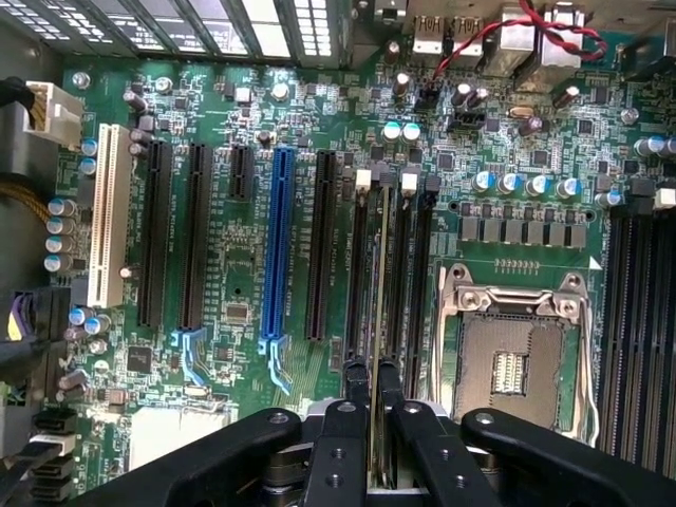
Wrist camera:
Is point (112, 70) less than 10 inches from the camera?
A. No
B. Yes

B.

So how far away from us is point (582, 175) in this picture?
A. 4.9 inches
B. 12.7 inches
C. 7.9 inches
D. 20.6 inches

C.

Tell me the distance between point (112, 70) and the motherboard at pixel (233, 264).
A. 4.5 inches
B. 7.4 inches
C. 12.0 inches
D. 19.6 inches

A.

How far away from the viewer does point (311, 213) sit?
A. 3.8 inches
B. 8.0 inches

B.

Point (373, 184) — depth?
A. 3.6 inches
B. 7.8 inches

B.

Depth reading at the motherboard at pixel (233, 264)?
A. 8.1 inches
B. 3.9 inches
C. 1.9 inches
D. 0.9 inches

A.

